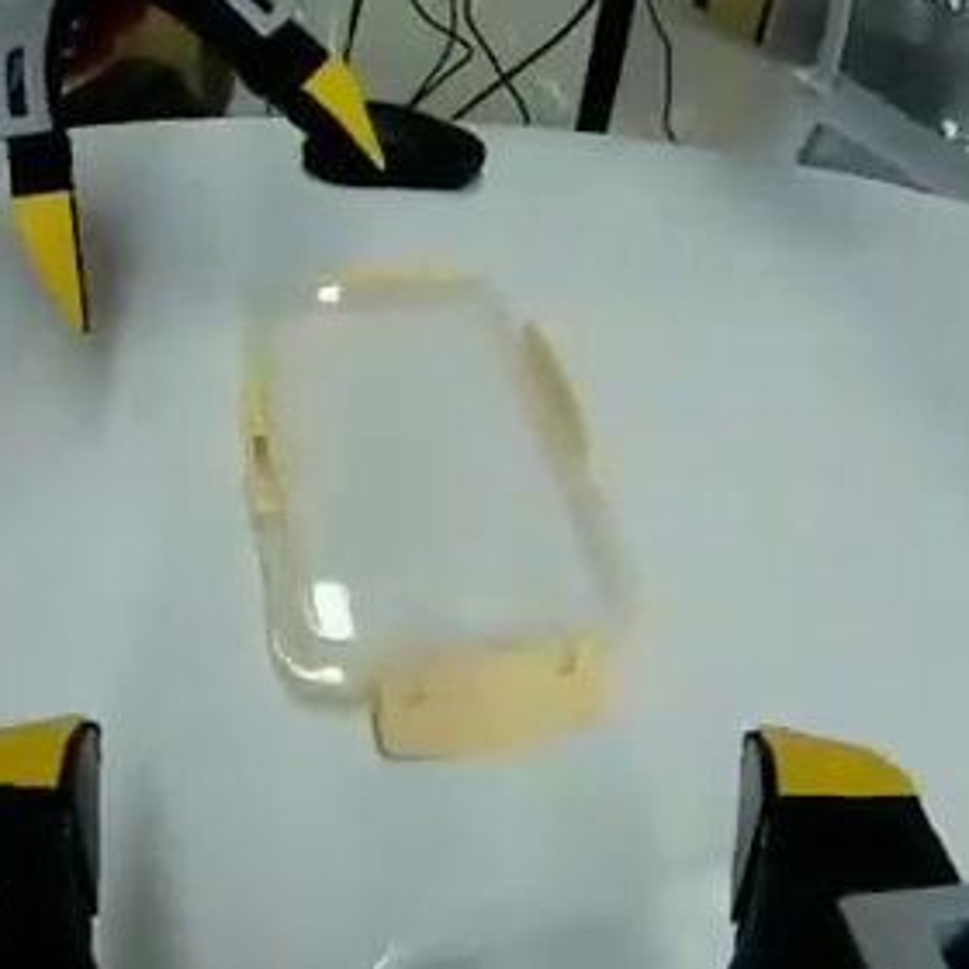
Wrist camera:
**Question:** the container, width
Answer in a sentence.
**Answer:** The width across the container works out to 11.4 cm.

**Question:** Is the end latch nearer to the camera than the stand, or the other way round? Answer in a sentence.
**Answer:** Weighing the stand against the end latch for camera distance, the nearer is the end latch.

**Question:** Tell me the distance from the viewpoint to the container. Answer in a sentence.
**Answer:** The camera depth at the container is 24.8 cm.

